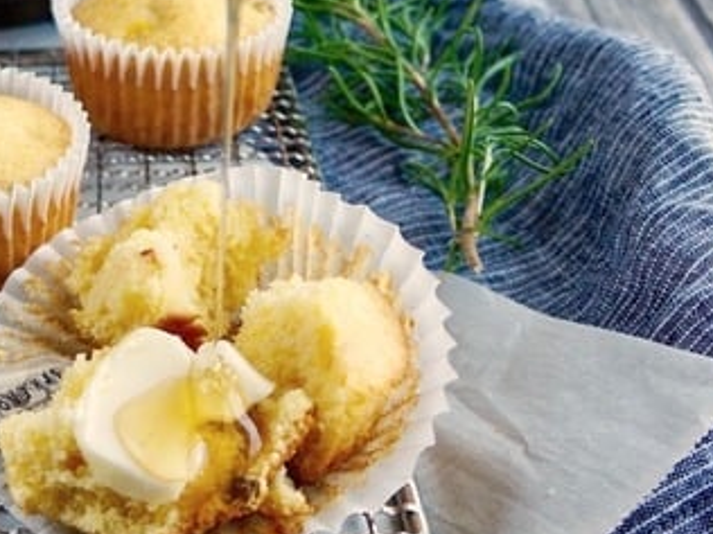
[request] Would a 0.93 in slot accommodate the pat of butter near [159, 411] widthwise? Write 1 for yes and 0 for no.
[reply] 0
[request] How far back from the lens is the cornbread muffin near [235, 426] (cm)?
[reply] It's about 46 cm away.
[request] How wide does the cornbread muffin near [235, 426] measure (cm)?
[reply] 9 cm, roughly.
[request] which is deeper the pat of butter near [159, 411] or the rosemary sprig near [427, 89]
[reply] The rosemary sprig is deeper.
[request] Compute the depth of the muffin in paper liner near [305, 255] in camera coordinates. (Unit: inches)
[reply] 21 in.
